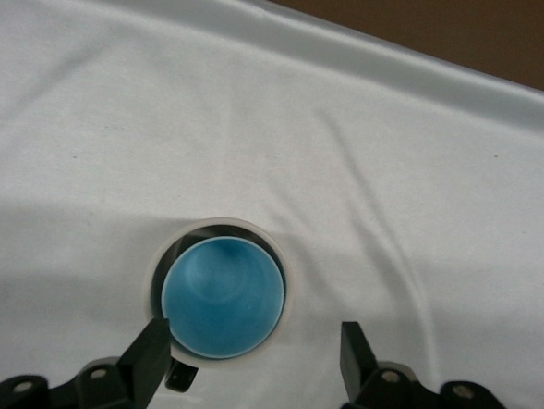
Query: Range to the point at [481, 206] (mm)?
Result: 359 millimetres
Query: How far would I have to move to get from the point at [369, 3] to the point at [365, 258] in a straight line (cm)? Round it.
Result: 24 centimetres
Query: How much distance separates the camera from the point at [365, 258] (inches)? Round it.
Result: 13 inches
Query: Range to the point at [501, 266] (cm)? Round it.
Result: 36 centimetres
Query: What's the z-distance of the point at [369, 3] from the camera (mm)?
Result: 336 millimetres
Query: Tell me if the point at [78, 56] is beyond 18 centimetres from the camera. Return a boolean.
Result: true
